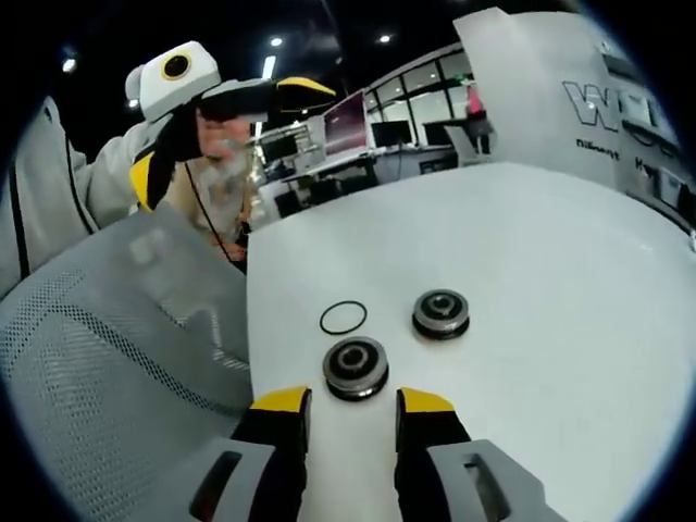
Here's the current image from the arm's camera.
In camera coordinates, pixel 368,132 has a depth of 64.5 centimeters.
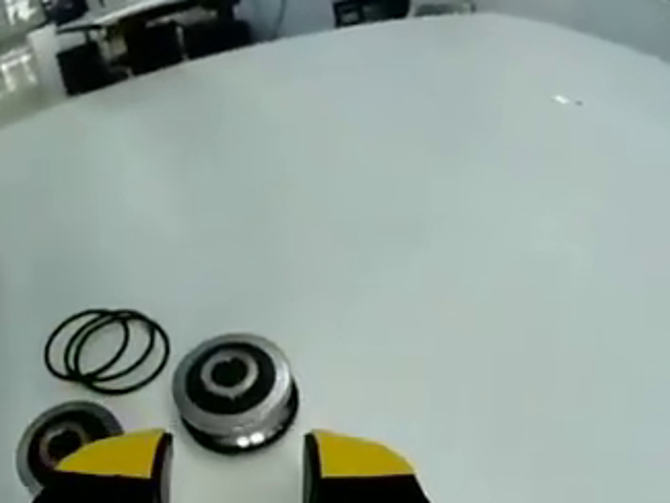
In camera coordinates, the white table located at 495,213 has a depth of 25.5 centimeters.
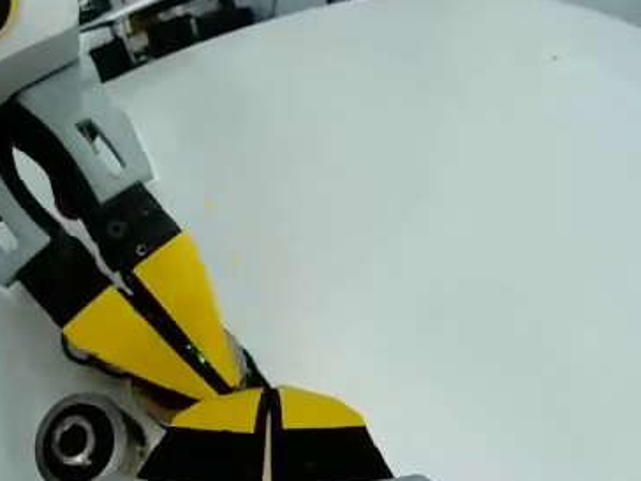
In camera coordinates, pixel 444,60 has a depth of 33.2 centimeters.
